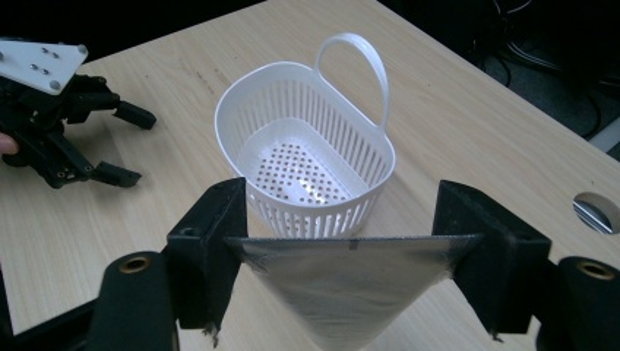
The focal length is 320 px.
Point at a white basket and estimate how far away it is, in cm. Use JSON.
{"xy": [309, 149], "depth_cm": 36.6}
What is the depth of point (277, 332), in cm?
26.7
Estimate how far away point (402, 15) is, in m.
1.42
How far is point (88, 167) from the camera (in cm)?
29.8
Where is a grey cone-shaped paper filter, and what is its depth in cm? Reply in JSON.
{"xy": [347, 281], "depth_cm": 7.7}
